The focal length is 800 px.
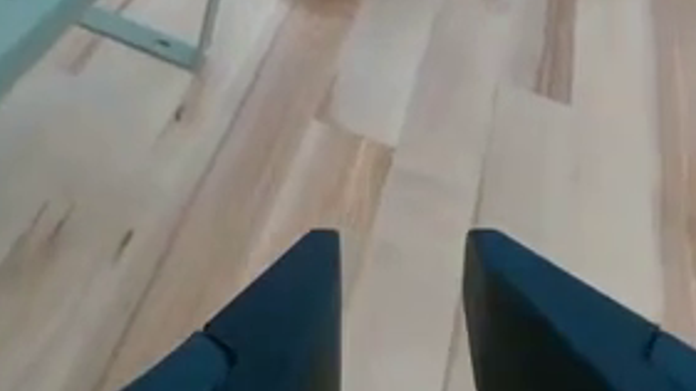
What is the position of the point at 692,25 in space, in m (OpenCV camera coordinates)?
(0.233, -0.115, 0.538)

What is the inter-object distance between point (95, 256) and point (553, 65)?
28.7 centimetres

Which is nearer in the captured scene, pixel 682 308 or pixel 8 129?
pixel 8 129

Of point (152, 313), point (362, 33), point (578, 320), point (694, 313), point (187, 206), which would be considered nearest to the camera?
point (578, 320)

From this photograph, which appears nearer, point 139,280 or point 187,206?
point 139,280

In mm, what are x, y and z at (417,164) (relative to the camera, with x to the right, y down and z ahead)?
(34, -16, 393)

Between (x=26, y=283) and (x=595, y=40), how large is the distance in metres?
0.363

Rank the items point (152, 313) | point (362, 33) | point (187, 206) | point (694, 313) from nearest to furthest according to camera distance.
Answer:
point (152, 313), point (187, 206), point (694, 313), point (362, 33)

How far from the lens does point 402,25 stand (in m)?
0.460

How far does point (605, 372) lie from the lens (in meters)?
0.068

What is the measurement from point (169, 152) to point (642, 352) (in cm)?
30.8

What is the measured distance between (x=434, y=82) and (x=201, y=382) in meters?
0.381

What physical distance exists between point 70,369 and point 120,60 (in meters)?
0.163

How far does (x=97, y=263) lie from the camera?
316mm

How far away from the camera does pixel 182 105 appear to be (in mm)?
379

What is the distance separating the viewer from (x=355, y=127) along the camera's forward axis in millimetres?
399

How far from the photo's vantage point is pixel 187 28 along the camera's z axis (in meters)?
0.414

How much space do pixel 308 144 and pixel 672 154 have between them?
0.682 ft

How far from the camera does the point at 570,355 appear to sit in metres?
0.072

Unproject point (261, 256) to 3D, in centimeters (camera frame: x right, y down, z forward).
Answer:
(-3.6, 2.5, 33.7)

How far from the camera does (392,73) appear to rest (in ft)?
1.417

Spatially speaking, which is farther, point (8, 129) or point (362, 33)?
point (362, 33)

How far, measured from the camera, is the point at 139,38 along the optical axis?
1.309 ft
